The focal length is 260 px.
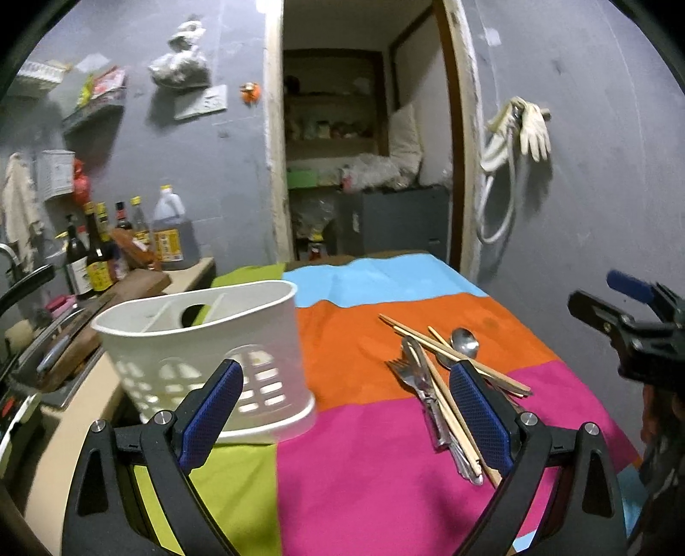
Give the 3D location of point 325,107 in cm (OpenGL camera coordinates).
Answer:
(-14.8, 143.2, -171.3)

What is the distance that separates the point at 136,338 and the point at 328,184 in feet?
6.387

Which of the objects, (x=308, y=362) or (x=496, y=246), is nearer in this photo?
(x=308, y=362)

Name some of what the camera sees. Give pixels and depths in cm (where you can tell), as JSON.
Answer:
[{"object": "white slotted utensil holder", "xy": [206, 355], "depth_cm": 15.3}, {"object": "kitchen counter", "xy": [64, 428]}, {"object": "spoon", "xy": [465, 342], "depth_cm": 29.4}]

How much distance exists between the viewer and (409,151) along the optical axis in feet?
4.925

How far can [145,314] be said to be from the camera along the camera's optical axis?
0.194 meters

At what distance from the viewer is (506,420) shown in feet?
0.209

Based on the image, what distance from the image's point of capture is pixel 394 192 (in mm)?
1182

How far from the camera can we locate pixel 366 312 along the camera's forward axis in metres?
0.391

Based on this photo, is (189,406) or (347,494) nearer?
(189,406)

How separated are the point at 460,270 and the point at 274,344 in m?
1.010

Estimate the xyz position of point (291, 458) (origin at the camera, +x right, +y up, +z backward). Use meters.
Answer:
(-0.043, -0.140, -0.180)

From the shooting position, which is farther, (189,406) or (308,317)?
(308,317)

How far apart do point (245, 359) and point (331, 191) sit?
76.25 inches

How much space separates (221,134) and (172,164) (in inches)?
7.00

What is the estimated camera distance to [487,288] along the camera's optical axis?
3.305 ft

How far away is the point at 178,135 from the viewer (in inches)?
22.90

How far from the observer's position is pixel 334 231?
169.9cm
